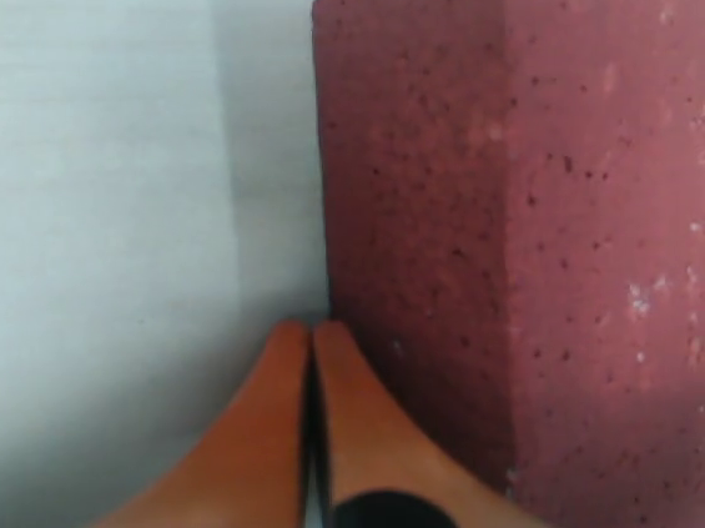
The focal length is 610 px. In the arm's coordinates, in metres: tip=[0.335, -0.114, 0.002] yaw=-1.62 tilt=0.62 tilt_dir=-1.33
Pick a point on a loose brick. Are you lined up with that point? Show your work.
Loose brick: pixel (507, 249)
Going straight down, the gripper lands at: (312, 372)
Offset right in the picture ≈ 0.002 m
Offset up in the picture ≈ 0.034 m
Picture right, in the arm's axes = (cos(yaw), sin(yaw)) = (cos(-1.62), sin(-1.62)) = (-0.049, -0.999)
Picture up, in the arm's axes = (-sin(yaw), cos(yaw)) = (0.999, -0.049)
Move = offset right × picture right + offset up × picture up = 0.002 × (-0.049, -0.999) + 0.034 × (0.999, -0.049) = (0.034, -0.004) m
Goal = tip + move = (0.335, -0.114) + (0.034, -0.004) = (0.369, -0.118) m
Length of the move = √(0.034² + (-0.004)²) = 0.034 m
Lined up (within 0.02 m)? 0.034 ≥ 0.02, so no
